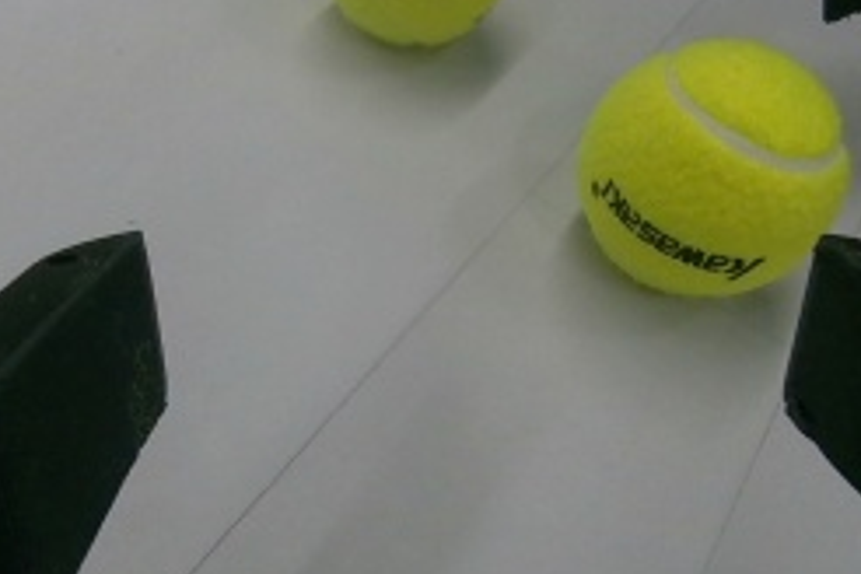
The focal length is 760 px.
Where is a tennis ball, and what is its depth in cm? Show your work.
Location: (712, 138)
Edges: (583, 191), (842, 144)
Span in the image = sqrt((842 - 583)^2 + (191 - 144)^2) = 263 px
Actual span: about 6.1 cm
Depth = focal length * actual span / span in the image = 760 * 6.1 / 263 = 17.6 cm
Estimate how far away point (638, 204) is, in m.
0.18
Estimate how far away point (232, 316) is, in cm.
19.4
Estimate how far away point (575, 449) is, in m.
0.19
